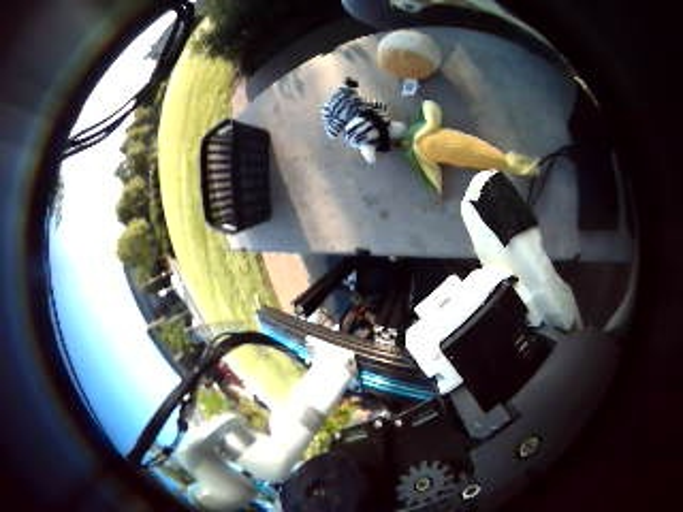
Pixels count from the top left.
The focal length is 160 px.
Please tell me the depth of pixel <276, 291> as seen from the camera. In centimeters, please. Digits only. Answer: 176.6
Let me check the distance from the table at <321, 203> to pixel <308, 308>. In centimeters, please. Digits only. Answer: 29.3
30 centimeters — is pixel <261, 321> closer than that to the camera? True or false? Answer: false
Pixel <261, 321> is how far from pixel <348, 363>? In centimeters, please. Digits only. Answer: 33.1
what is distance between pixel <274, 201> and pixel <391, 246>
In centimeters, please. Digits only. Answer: 40.7
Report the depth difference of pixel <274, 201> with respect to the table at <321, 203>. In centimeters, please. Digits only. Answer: 8.1
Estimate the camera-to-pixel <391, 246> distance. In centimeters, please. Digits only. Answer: 39.3
